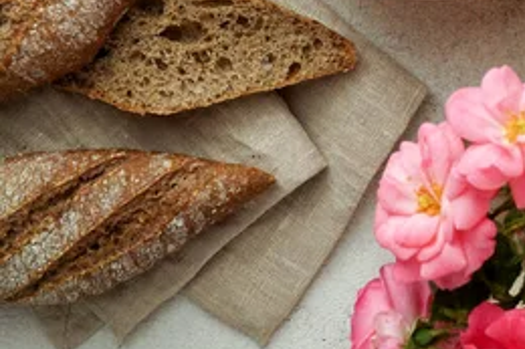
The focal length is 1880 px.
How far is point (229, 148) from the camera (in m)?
1.062
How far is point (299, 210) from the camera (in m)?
1.073
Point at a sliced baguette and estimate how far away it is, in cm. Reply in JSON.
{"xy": [204, 49], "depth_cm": 104.3}
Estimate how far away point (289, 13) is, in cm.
104.6
